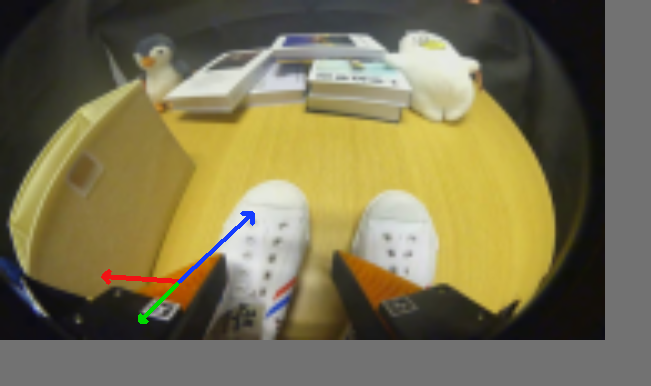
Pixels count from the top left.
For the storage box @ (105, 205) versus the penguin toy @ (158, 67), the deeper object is the penguin toy.
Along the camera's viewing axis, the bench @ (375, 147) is 12 inches out.
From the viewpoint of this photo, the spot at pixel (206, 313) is 3 inches away.
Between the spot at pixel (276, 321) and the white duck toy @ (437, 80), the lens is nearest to the spot at pixel (276, 321).
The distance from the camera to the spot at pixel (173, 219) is 10 inches.
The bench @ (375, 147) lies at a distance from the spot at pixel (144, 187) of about 13 inches.
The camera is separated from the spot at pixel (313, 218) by 10 inches.
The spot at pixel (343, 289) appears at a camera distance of 5 inches.
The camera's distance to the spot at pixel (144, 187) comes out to 8 inches.
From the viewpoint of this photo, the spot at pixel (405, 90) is 11 inches away.
